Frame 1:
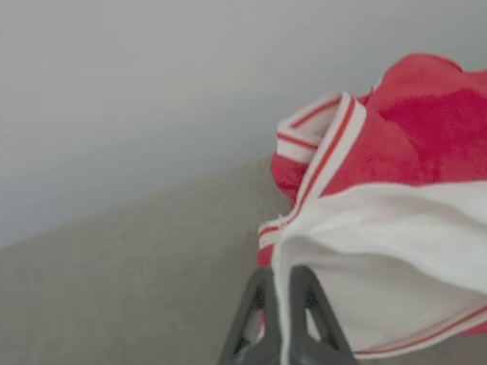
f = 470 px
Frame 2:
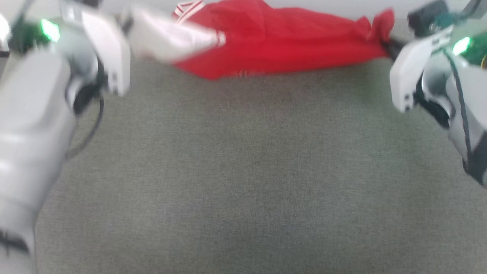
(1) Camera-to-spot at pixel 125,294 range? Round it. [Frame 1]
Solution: 0.32 m
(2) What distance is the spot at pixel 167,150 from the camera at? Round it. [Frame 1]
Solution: 0.43 m
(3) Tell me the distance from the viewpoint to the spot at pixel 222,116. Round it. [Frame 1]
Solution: 0.42 m
